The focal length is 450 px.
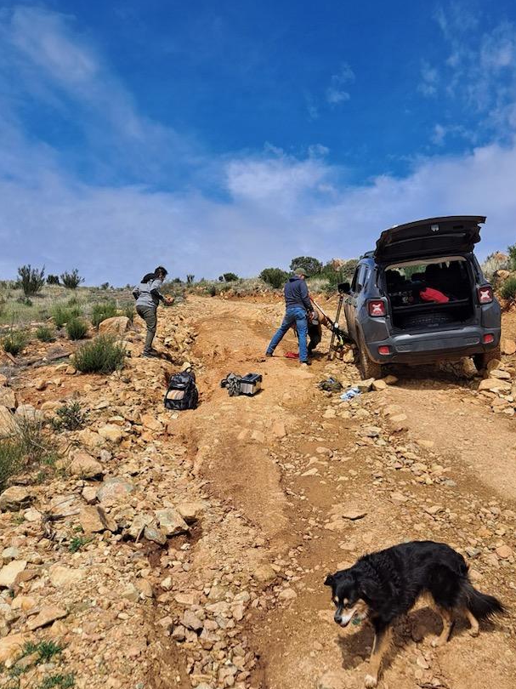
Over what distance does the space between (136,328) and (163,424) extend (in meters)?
5.53

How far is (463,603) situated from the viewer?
268 centimetres

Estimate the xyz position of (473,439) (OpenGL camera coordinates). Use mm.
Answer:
(2563, -1130, -5253)

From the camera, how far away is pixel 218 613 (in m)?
3.15

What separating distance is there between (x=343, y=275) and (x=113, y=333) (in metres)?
10.8

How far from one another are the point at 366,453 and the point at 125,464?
9.10 feet

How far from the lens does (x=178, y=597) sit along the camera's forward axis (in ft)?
10.9

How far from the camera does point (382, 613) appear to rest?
2.54 meters

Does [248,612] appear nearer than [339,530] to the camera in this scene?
Yes

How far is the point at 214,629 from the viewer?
3027 mm

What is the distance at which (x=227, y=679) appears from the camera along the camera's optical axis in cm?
269

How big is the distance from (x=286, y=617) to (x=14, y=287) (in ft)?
75.1

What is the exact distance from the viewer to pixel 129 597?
3195 mm

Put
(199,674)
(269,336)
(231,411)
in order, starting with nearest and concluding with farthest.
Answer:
(199,674)
(231,411)
(269,336)

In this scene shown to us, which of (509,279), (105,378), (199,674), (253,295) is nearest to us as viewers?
(199,674)

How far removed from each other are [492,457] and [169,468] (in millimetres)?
3642

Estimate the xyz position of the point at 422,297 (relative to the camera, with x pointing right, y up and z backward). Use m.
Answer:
(2.78, 0.79, -7.52)

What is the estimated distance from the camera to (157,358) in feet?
31.0

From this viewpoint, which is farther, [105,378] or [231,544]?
[105,378]

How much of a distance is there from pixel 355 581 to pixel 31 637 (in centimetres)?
196

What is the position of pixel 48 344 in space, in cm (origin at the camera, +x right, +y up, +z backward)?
(-468, 0, -1045)

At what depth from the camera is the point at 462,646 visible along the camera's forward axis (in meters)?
2.62

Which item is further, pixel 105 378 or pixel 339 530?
pixel 105 378
